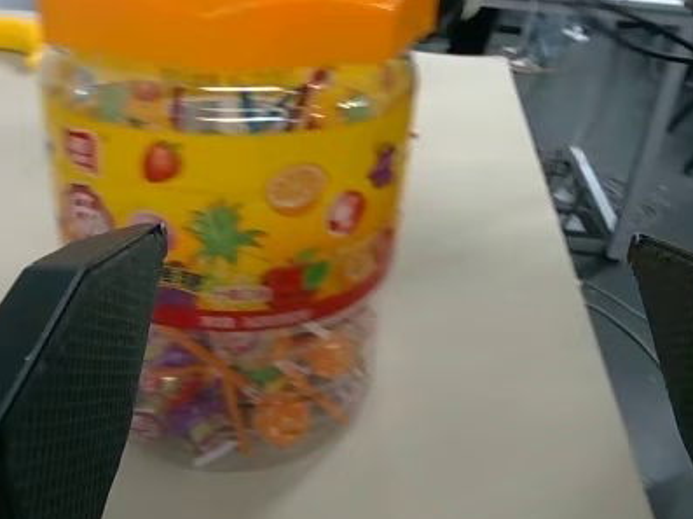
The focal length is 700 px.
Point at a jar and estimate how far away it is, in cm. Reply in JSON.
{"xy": [229, 173], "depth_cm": 20.4}
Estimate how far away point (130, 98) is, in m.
0.203
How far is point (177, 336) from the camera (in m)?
0.238
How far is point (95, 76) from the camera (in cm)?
20.6
